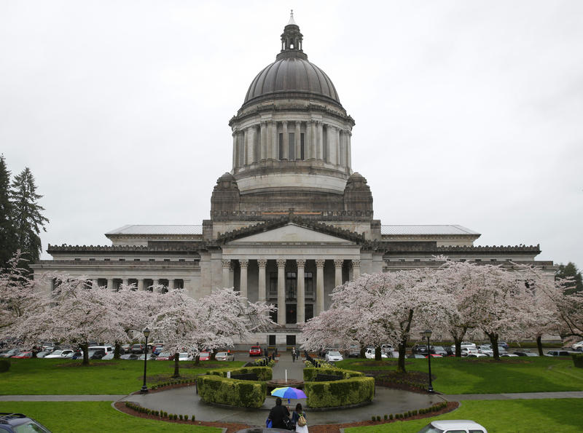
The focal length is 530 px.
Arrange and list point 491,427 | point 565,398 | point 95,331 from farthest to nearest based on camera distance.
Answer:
point 95,331 → point 565,398 → point 491,427

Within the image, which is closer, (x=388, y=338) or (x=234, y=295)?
(x=388, y=338)

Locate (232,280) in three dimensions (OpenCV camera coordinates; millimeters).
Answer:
(-8213, 8868, 72875)

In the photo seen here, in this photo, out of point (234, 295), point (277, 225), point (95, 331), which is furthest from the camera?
point (277, 225)

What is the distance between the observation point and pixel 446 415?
24859mm

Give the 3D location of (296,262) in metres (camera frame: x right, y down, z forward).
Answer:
(0.74, 6.22, 71.44)

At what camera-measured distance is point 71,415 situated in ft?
81.3

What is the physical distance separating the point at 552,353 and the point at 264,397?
133ft

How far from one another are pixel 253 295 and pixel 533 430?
5563cm

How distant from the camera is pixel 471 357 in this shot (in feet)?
159

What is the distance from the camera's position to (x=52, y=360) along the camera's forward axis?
1981 inches

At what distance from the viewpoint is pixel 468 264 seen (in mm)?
53812

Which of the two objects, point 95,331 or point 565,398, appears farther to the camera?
point 95,331

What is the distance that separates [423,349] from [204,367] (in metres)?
25.8

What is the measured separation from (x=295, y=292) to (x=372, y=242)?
42.9 feet

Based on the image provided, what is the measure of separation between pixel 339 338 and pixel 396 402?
14893 millimetres

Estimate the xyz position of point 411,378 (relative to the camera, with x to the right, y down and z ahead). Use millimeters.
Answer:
(8495, 11464, 37344)

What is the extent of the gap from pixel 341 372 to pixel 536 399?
435 inches

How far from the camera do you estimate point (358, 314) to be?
41.6 m

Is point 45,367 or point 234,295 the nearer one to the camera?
point 45,367

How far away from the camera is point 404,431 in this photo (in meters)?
22.1

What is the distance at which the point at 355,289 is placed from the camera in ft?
151

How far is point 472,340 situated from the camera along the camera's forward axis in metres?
67.1
